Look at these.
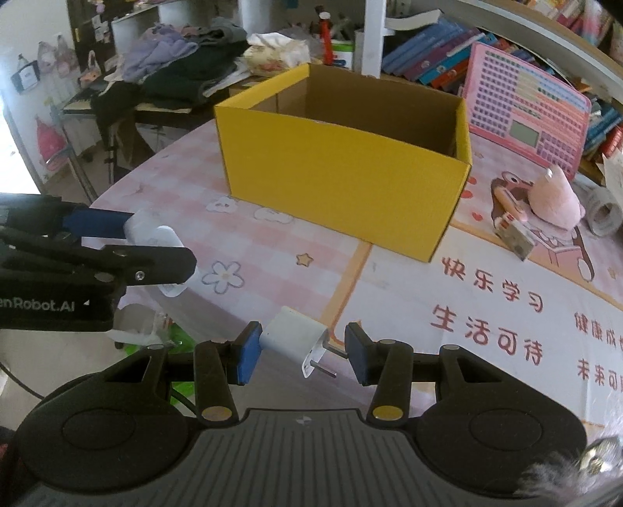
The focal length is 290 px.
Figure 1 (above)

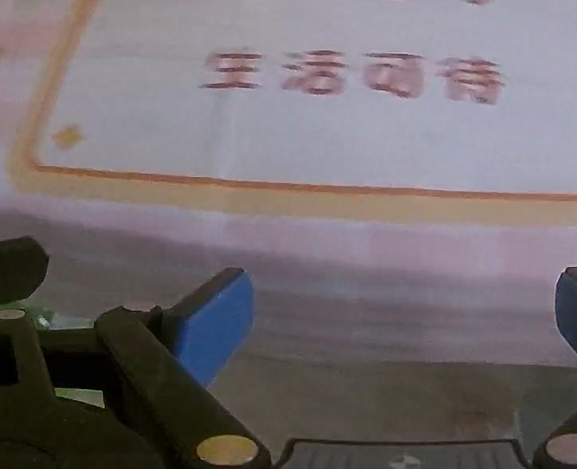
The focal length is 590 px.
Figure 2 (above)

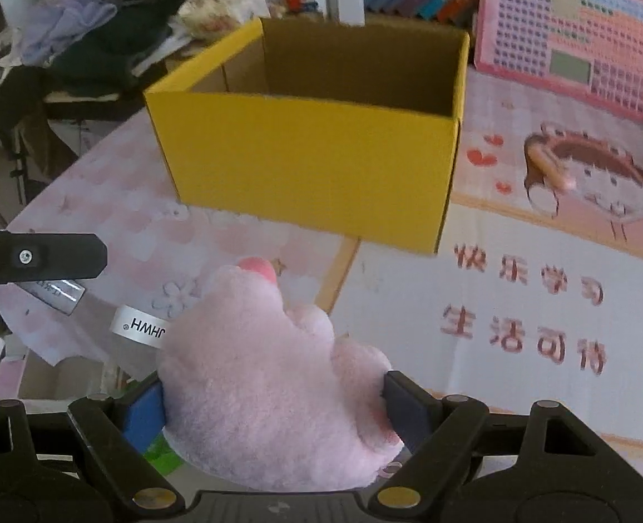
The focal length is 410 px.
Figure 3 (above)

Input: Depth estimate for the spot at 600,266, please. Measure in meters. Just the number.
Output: 0.308
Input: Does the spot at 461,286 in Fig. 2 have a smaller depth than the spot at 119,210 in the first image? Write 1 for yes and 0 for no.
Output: 1
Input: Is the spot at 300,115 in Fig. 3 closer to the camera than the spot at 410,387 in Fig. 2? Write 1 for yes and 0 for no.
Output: 0
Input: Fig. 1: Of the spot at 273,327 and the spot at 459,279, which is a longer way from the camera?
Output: spot at 459,279
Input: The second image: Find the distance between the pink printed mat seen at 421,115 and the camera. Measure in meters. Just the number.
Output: 0.249
